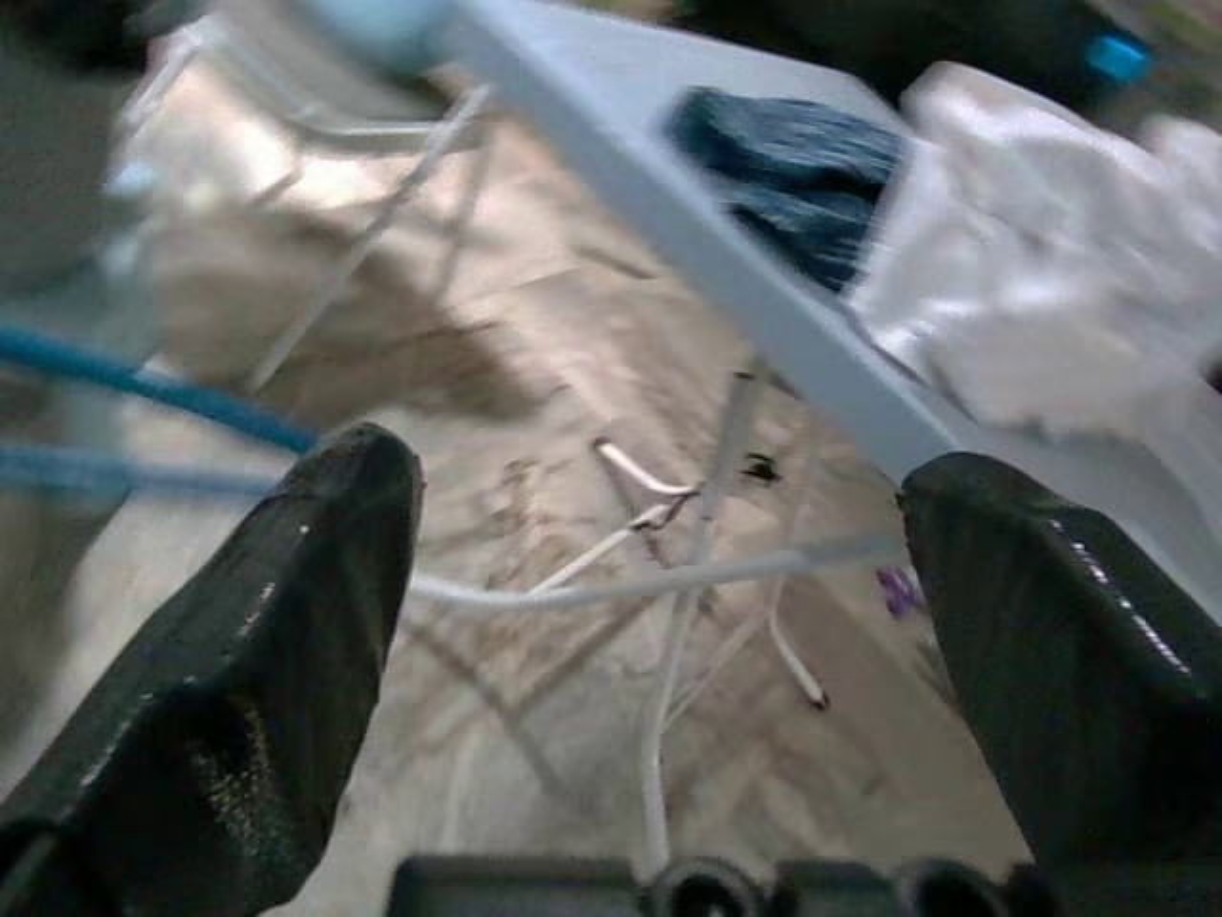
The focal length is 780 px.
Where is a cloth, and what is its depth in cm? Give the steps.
Pixel: (799, 167)
Opposite edges: (671, 134), (872, 214)
Span in the image = sqrt((872 - 671)^2 + (214 - 134)^2) = 216 px
Physical span ≈ 13.9 cm
Depth = focal length * physical span / span in the image = 780 * 13.9 / 216 = 50.2 cm
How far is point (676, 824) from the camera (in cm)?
101.4
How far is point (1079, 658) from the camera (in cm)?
6.7
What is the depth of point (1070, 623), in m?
0.068
